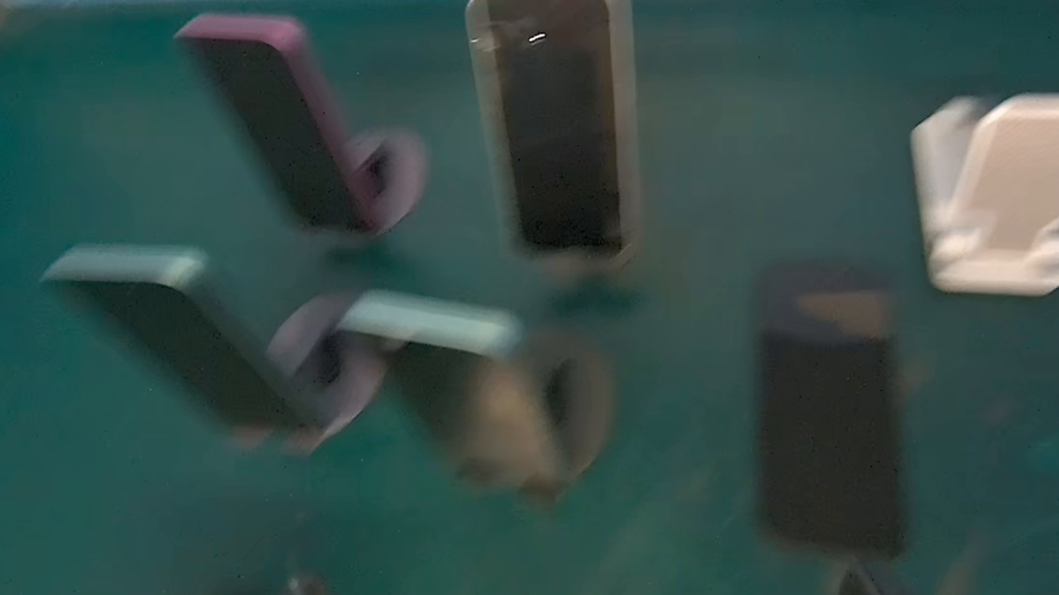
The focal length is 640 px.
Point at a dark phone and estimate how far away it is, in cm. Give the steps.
Pixel: (833, 504)
Edges: (758, 409), (898, 408)
Size in pixels = sqrt((898 - 758)^2 + (409 - 408)^2) = 140 px
Physical size ≈ 7.1 cm
Depth = focal length * physical size / size in pixels = 640 * 7.1 / 140 = 32.5 cm
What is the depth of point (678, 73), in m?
0.469
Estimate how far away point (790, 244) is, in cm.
39.4
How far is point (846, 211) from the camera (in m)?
0.397
